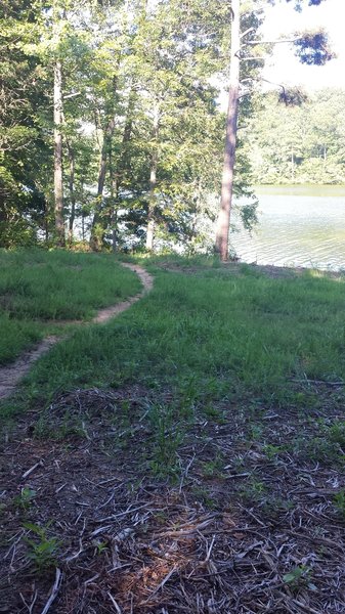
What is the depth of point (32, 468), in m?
3.351
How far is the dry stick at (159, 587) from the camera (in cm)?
232.8
